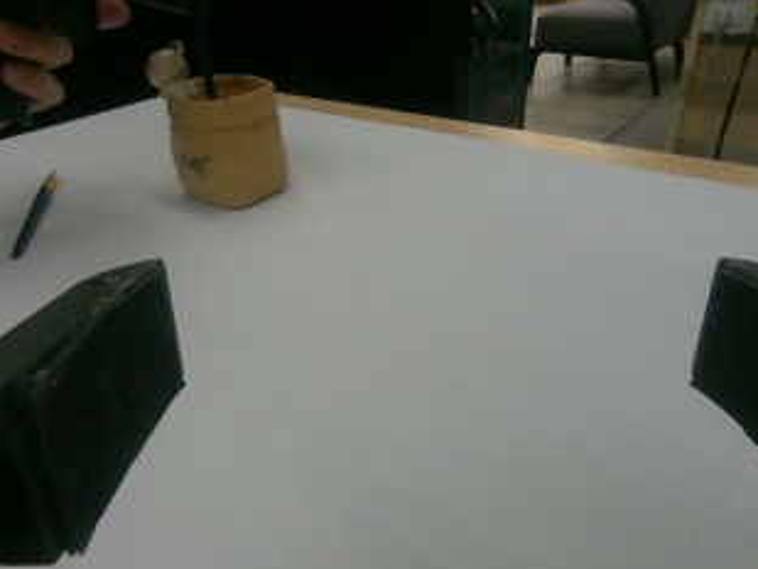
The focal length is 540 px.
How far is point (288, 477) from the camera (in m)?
0.191
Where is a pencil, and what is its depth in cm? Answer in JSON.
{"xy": [42, 194], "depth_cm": 41.0}
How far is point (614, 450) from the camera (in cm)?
19.1
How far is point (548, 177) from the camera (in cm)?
40.3
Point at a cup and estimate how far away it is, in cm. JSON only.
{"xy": [229, 141], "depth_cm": 35.5}
